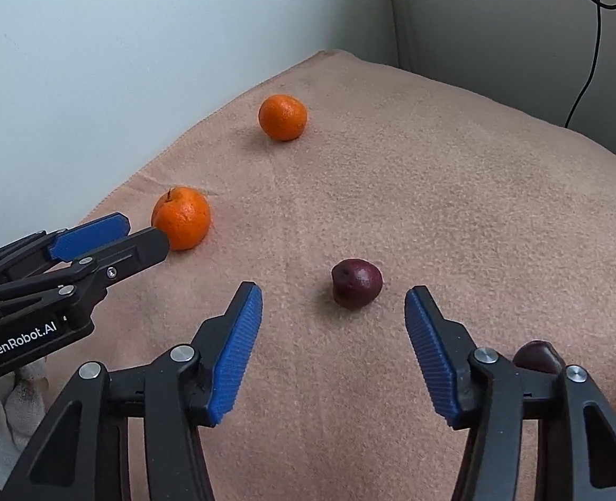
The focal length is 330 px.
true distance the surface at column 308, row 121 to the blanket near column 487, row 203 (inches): 6
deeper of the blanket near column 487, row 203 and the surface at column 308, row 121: surface at column 308, row 121
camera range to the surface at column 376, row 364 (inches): 5
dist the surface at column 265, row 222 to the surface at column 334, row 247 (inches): 2
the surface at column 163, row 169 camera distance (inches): 10
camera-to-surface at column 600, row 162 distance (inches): 6
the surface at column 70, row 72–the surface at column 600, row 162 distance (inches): 15
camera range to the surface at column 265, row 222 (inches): 8
